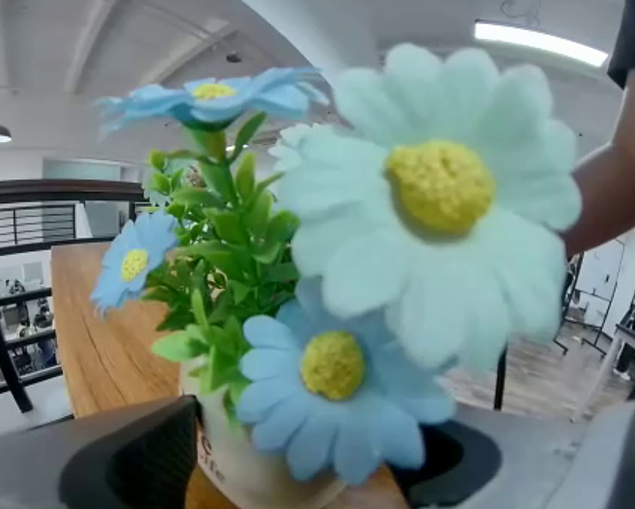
In this picture, how far from the camera is pixel column 111, row 355 (millimetres)? Number only.
148
Which is farther away in this picture, pixel column 147, row 306 or pixel column 89, row 412?
pixel column 147, row 306
For this image, determine the depth of pixel column 90, row 389. Answer in millimetres. Number only.
103
Which of these two is further from the camera: pixel column 102, row 331, pixel column 120, row 392?
pixel column 102, row 331
Say the depth of pixel column 80, row 195. Answer in millimetres. Number only.
543
If I drew a straight line from pixel column 102, row 331 to pixel column 89, row 412, how long would it be (millimetres)? Number only.
125
I want to know how far pixel column 90, row 389 is from pixel column 80, row 195. Answer in millimetres. Number only.
864
